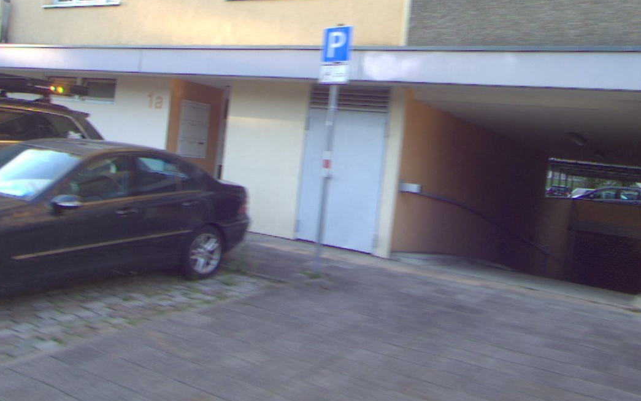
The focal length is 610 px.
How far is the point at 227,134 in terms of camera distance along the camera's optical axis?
41.0 ft

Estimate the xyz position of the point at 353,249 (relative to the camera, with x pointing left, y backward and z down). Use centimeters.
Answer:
(-50, -936, 72)

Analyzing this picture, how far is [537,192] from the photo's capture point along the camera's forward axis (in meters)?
18.0

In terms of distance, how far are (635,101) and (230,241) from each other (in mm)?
5360

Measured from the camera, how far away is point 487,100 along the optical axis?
8674 millimetres

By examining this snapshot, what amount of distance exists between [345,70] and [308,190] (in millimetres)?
3030

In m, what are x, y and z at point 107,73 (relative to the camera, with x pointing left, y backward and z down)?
(4.16, -11.63, -2.38)

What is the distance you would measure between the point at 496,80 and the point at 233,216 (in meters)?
3.61

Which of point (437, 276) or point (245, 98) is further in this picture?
point (245, 98)

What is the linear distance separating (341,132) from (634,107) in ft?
13.3

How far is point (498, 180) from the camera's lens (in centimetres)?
1408

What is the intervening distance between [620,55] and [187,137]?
7814mm

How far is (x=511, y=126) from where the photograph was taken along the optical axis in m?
11.6

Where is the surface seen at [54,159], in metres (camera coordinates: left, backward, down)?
(2.94, -6.63, -0.44)

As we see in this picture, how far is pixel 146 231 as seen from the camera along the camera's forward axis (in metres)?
6.05

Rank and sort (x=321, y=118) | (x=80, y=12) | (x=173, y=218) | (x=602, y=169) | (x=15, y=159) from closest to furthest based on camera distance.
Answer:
(x=15, y=159) → (x=173, y=218) → (x=321, y=118) → (x=80, y=12) → (x=602, y=169)

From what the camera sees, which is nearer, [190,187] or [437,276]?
[190,187]

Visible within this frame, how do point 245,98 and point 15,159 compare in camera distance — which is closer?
point 15,159

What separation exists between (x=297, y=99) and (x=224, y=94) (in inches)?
124

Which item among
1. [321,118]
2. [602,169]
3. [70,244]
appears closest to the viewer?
[70,244]

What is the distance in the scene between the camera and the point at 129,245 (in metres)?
5.90

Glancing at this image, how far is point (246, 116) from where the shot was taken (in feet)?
34.2

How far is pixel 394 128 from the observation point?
904cm
